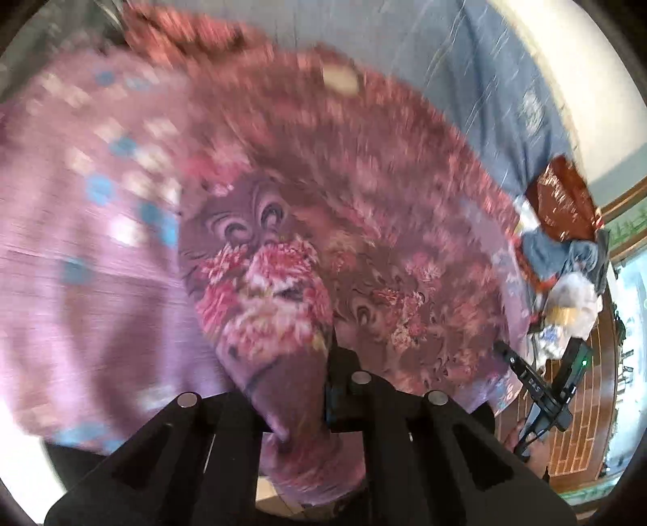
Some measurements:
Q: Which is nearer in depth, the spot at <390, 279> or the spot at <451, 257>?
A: the spot at <390, 279>
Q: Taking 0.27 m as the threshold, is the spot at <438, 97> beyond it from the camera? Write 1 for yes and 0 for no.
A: 1
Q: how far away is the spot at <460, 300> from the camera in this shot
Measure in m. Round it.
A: 0.27 m
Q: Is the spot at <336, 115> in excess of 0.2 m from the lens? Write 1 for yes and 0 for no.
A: 1
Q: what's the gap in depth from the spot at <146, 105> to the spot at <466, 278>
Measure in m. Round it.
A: 0.13 m
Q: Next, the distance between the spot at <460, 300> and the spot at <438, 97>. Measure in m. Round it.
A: 0.40 m
